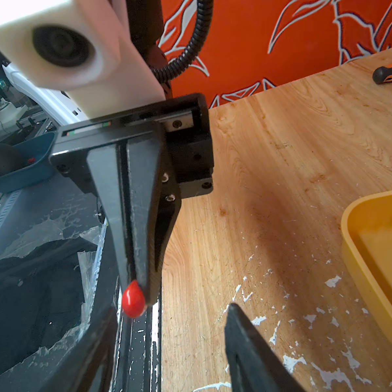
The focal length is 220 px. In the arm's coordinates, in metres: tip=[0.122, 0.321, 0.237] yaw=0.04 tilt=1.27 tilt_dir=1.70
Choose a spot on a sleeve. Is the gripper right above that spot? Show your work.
Sleeve: at (133, 303)
Spot straight below the gripper: (229, 386)
Gap right in the image ≈ -0.016 m
Gap up in the image ≈ 0.003 m
Image right, in the arm's axes = (cos(yaw), sin(yaw)) = (cos(0.04), sin(0.04)) = (0.999, 0.040)
Image up, in the arm's axes = (-sin(yaw), cos(yaw)) = (-0.040, 0.999)
Move = gap right · image right + gap up · image up = -0.016 · (0.999, 0.040) + 0.003 · (-0.040, 0.999) = (-0.016, 0.002) m
Goal = tip + move = (0.122, 0.321) + (-0.016, 0.002) = (0.106, 0.323) m
Length of the move = √((-0.016)² + 0.002²) = 0.016 m
Lined up (within 0.02 m)? 0.016 < 0.02, so yes
